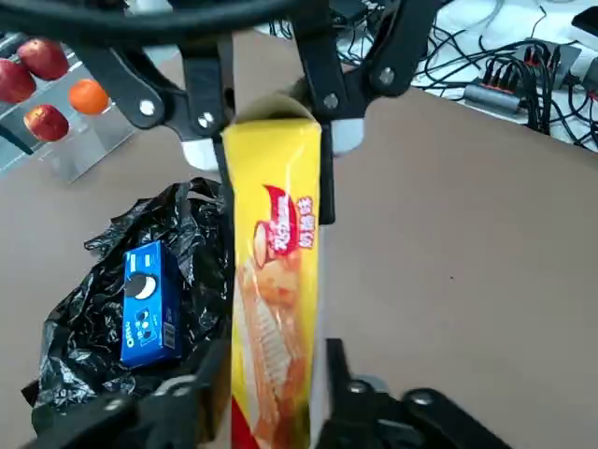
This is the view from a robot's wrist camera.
<question>For this image, determine the depth of pixel (334, 403). Answer in inches. Roughly is fine.</question>
<answer>approximately 4 inches</answer>
<question>By what amount is pixel (67, 411) deeper than pixel (251, 108)? Answer in inches. Roughly is fine.</question>
<answer>approximately 12 inches</answer>
<question>Which has the larger distance to the camera, pixel (448, 343) or pixel (420, 395)?</question>
<answer>pixel (448, 343)</answer>
<question>What depth would a depth sensor at the camera report for pixel (435, 117)? Answer in inches. Roughly is fine.</question>
<answer>approximately 26 inches</answer>
<question>Looking at this photo, what's the depth of pixel (106, 250)? Answer in inches. Roughly is fine.</question>
<answer>approximately 25 inches</answer>
<question>For the log: distance between pixel (334, 403) and pixel (448, 343)? Answer in inches. Roughly is fine.</question>
<answer>approximately 15 inches</answer>
